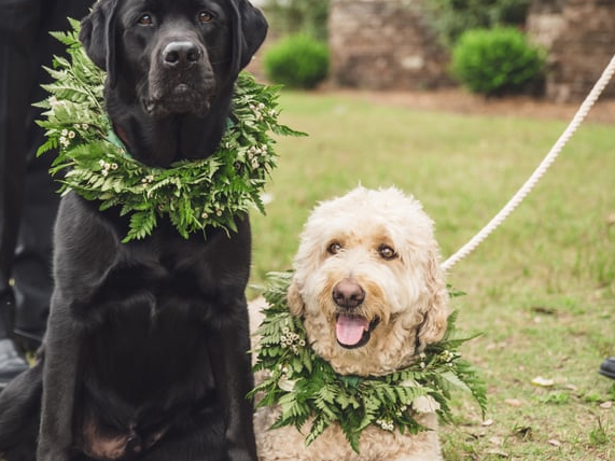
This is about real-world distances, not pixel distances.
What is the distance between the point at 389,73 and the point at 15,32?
46.1 ft

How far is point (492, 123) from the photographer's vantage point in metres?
12.5

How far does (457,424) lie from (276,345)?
3.25ft

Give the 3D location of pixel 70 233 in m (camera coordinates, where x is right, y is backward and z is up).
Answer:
(-0.75, -2.98, -0.01)

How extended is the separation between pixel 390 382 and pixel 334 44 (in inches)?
634

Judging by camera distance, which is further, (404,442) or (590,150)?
(590,150)

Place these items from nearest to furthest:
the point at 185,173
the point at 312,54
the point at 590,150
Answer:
1. the point at 185,173
2. the point at 590,150
3. the point at 312,54

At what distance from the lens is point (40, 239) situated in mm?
4548

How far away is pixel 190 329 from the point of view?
3.05m

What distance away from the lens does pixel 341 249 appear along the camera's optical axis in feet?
10.0

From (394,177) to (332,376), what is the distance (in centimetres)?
565

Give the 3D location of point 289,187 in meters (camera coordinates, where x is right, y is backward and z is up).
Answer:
(-0.16, -8.15, 0.37)

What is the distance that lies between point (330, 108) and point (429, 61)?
9.82 feet

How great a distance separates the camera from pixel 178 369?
10.3ft

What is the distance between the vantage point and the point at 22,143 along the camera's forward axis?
13.8 ft

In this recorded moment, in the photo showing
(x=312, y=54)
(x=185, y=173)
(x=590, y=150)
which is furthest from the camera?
(x=312, y=54)

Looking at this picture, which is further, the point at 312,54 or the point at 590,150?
the point at 312,54

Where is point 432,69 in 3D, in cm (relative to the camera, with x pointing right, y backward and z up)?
(224, -1719, 290)

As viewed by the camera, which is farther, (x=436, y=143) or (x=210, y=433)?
(x=436, y=143)

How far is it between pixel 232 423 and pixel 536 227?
4.06 metres

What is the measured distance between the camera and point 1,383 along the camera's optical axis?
403 centimetres

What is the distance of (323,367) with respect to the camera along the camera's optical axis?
10.1ft

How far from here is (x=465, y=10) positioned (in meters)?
16.2
